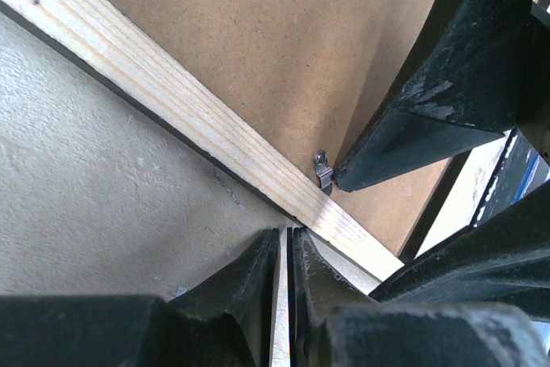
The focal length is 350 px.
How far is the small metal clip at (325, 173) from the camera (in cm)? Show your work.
Actual size ≈ 1.9 cm
Opposite edges: (318, 152), (331, 192)
Size in the image = sqrt((331 - 318)^2 + (192 - 152)^2) = 42 px
Depth = focal length * actual size / size in the image = 350 * 1.9 / 42 = 15.8 cm
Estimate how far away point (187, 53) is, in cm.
10.4
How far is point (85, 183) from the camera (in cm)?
10.1
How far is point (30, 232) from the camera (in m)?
0.095
